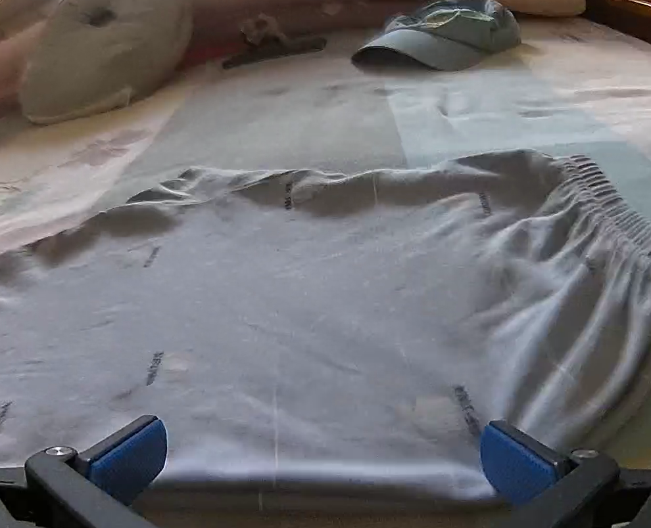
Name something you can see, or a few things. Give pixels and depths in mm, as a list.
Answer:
- grey trousers (277, 306): 218 mm

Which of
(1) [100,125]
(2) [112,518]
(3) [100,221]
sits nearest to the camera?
(2) [112,518]

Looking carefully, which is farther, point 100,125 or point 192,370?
point 100,125

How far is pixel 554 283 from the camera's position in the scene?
0.634 ft

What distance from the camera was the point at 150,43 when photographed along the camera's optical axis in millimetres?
656

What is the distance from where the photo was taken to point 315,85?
1.713 ft

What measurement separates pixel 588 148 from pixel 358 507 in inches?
11.51

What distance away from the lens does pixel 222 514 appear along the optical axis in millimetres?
143

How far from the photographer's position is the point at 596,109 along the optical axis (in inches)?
14.83

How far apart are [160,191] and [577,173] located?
0.255 m

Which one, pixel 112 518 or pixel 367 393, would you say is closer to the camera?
pixel 112 518

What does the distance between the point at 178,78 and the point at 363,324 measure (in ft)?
2.098

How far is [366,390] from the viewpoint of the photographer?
0.571ft

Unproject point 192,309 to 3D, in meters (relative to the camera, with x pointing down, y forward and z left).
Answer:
(0.021, 0.224, 0.063)

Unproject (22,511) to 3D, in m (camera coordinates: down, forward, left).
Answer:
(0.044, 0.068, 0.056)

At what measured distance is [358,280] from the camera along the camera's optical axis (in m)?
0.224

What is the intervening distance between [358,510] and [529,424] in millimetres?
64

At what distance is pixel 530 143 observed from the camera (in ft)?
1.074
